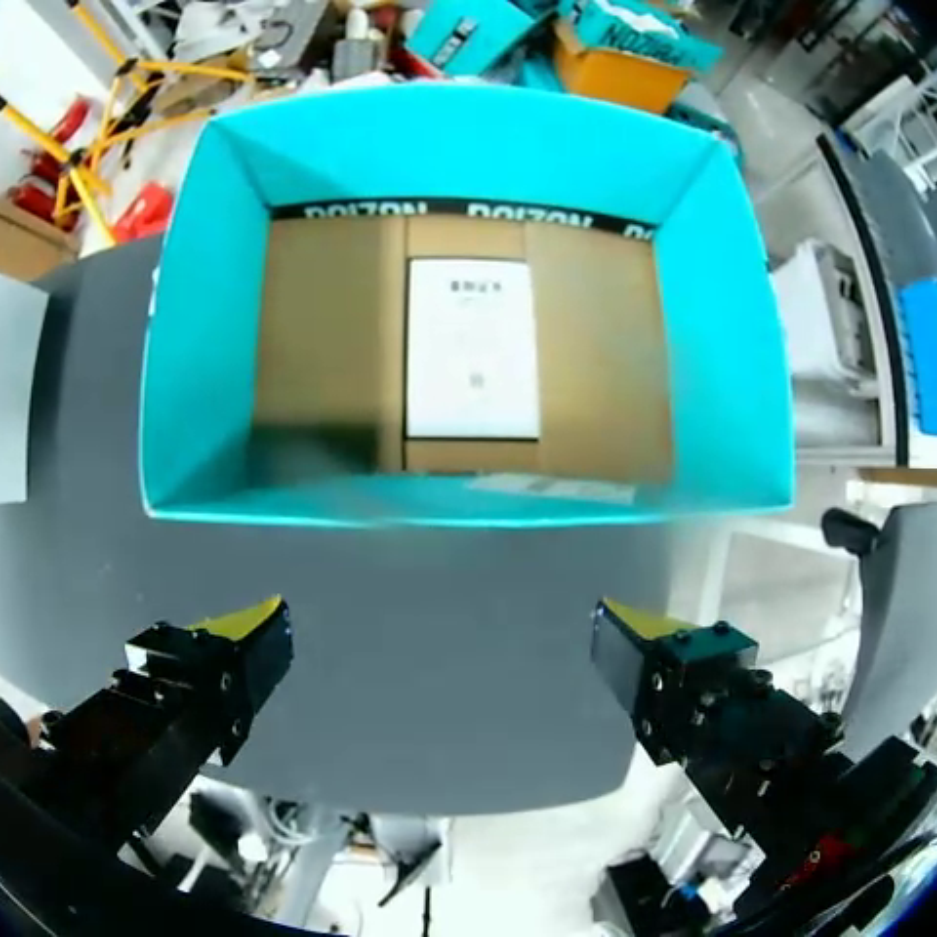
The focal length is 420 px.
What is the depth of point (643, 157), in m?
0.234
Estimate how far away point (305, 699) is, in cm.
34.8
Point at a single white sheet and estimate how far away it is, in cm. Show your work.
Location: (473, 348)
Endpoints: (407, 349), (535, 349)
Size in pixels = 535 - 407 = 128 px
Physical size: about 11.2 cm
Distance = focal length * physical size / size in pixels = 420 * 11.2 / 128 = 36.8 cm
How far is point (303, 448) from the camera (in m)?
0.344
